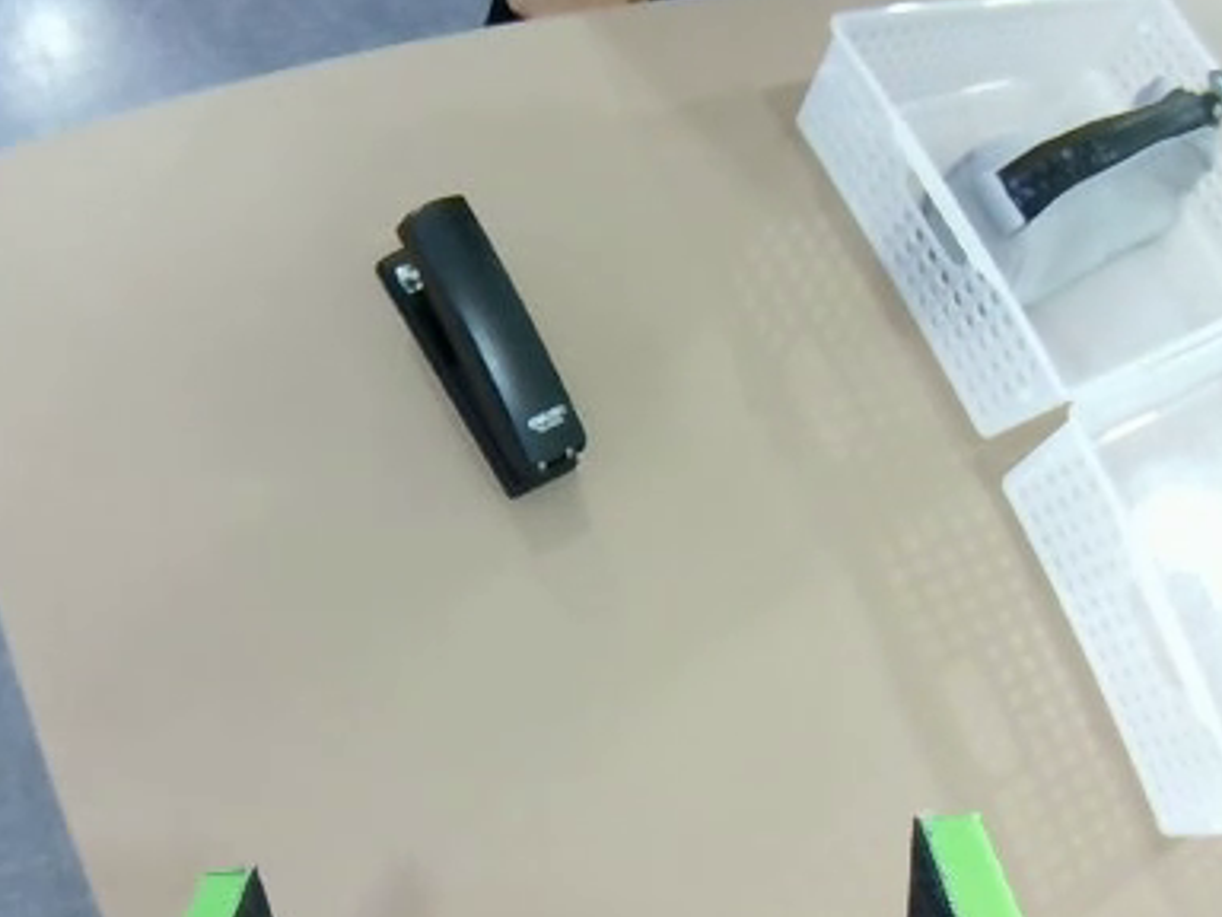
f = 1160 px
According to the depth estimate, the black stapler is 17.1 in from the camera.
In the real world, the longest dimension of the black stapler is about 4.7 in.
